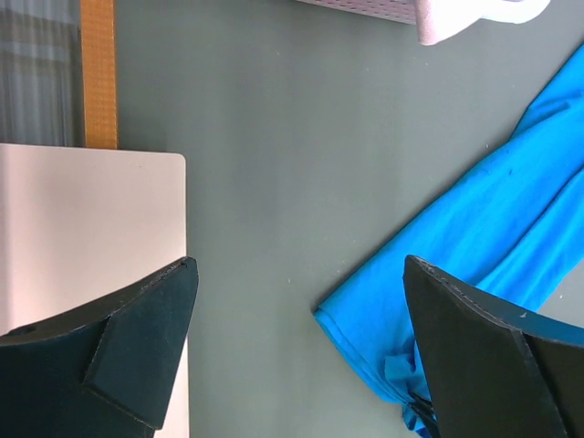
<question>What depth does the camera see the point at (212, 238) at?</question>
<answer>The distance between the lens and the point at (212, 238) is 293 millimetres.</answer>
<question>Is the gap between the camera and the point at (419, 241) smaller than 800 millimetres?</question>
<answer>yes</answer>
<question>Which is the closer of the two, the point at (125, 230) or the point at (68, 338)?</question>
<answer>Checking the point at (125, 230) against the point at (68, 338), the one with less depth is the point at (68, 338).</answer>
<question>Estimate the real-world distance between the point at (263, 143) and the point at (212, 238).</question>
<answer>Measured in 3D, the distance from the point at (263, 143) to the point at (212, 238) is 90 millimetres.</answer>
